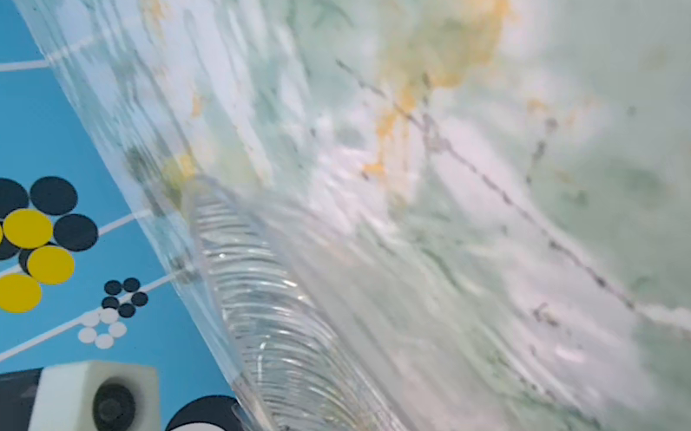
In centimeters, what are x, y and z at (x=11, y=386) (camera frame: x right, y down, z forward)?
(-11.2, 6.0, 25.4)

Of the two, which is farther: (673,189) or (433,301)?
(433,301)

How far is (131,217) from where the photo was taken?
0.57m

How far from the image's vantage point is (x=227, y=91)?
0.520ft

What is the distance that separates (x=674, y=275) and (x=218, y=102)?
13.7 centimetres

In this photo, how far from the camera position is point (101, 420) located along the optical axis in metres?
0.25

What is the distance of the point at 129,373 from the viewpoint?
0.851 ft

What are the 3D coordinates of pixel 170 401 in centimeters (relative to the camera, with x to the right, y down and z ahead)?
(-15.0, 16.3, 59.9)

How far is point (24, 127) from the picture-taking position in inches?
21.49

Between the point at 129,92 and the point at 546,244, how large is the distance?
230mm

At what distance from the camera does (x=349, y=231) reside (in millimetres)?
128

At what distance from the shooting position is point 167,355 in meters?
0.59

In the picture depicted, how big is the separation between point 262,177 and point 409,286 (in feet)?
0.21

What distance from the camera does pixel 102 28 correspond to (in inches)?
10.02

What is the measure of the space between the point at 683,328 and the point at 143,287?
56.6cm

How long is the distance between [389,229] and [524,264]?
1.50 inches

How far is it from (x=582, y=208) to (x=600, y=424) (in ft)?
0.11

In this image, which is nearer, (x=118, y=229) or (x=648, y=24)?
(x=648, y=24)

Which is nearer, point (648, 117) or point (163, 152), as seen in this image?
point (648, 117)

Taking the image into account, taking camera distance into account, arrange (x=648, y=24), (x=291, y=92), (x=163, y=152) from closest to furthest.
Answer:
(x=648, y=24), (x=291, y=92), (x=163, y=152)

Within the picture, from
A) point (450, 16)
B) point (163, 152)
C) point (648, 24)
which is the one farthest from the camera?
point (163, 152)

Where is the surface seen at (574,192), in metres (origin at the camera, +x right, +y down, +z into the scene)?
(0.025, -0.003, 0.061)

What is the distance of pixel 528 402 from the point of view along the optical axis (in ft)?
0.30
